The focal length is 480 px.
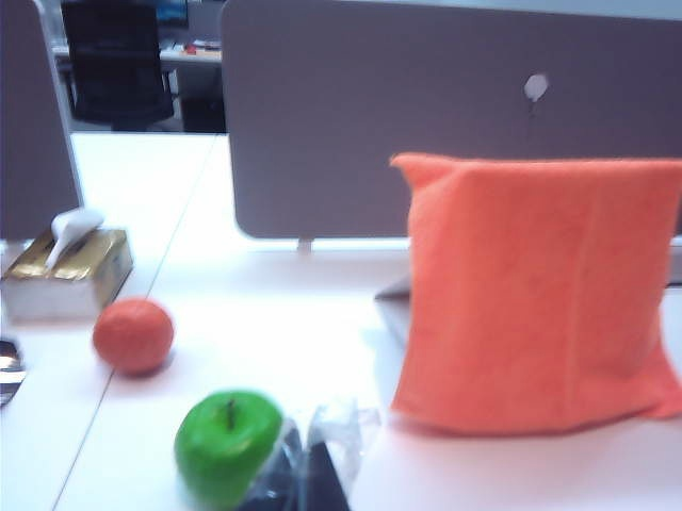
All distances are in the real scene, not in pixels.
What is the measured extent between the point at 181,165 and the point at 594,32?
2.708 feet

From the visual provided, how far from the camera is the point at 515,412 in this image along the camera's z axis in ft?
1.343

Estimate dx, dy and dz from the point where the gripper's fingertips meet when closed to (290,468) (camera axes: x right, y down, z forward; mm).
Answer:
(-1, -1, -10)

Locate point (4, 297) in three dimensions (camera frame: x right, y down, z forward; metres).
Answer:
(-0.370, 0.044, 0.519)

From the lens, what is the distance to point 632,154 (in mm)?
721

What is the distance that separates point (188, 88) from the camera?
3402 millimetres

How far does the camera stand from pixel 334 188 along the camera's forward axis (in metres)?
0.686

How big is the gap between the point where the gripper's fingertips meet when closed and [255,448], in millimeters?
251

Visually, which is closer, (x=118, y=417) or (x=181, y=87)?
(x=118, y=417)

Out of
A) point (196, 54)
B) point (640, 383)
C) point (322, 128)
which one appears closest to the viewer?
point (640, 383)

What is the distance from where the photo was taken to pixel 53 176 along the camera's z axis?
0.628m

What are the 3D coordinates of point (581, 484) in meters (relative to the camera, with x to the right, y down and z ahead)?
(0.182, 0.180, 0.382)

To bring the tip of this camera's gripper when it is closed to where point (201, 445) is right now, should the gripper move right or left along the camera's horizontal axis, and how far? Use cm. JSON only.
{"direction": "left", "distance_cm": 8.8}

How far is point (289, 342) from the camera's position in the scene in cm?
52.9

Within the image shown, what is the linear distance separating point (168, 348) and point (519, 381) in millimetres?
323

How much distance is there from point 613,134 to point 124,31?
2969 millimetres

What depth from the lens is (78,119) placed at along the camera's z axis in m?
3.087

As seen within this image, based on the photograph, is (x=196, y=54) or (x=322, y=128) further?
(x=196, y=54)

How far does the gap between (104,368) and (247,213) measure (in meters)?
0.287

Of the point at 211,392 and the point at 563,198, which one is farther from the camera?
the point at 211,392

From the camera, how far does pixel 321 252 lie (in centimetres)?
72.5

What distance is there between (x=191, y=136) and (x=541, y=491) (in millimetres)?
1201

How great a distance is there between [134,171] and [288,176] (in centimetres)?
51.7

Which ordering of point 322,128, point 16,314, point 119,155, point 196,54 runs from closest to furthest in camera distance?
1. point 16,314
2. point 322,128
3. point 119,155
4. point 196,54

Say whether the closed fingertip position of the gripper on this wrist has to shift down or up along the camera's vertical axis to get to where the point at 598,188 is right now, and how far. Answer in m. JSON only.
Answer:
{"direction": "up", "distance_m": 0.089}

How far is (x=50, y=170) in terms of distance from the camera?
0.625 meters

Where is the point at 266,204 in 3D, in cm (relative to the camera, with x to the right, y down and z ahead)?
(-11.8, -7.4, 68.5)
